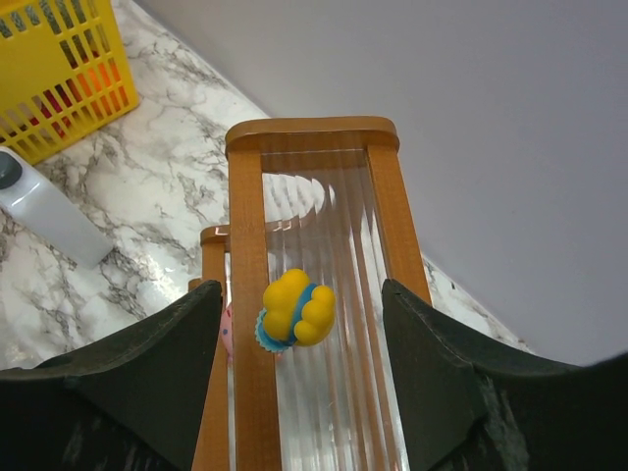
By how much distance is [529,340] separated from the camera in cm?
49.0

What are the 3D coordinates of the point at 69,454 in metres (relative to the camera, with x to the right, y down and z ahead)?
(-0.040, 0.035, 0.062)

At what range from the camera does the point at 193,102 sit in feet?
2.048

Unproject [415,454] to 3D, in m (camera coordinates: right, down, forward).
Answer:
(0.026, 0.057, 0.100)

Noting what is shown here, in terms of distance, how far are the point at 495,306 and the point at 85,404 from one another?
519 mm

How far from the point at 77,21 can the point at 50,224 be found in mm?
240

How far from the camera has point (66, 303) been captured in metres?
0.478

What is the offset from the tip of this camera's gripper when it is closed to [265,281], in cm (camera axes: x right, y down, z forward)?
(-2.1, 0.3, 5.4)

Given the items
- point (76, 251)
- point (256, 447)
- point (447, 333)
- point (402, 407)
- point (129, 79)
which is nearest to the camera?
point (447, 333)

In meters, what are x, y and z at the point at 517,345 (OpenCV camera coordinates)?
(0.262, 0.141, 0.499)

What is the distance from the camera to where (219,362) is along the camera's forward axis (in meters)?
0.310

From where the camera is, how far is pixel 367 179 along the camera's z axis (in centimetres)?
24.1

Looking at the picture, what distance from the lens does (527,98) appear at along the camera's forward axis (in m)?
0.299

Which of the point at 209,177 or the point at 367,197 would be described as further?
the point at 209,177

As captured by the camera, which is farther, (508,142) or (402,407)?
(508,142)

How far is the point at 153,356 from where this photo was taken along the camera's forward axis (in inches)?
3.40

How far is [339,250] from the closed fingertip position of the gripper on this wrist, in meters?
0.078

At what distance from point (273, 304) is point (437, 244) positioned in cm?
40.3

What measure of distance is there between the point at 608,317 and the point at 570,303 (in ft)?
0.113

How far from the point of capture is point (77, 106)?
52.3 centimetres

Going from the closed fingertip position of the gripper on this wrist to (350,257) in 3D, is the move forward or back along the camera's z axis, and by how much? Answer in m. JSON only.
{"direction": "forward", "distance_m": 0.073}

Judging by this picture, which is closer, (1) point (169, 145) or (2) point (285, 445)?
(2) point (285, 445)

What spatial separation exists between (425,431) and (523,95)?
29.6 cm

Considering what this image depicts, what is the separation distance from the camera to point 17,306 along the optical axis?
47.2 centimetres

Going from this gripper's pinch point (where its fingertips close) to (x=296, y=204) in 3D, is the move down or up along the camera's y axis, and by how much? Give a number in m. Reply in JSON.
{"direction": "up", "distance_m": 0.040}

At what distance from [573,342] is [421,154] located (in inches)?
10.90

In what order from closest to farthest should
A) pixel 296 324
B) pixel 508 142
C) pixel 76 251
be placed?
pixel 296 324
pixel 508 142
pixel 76 251
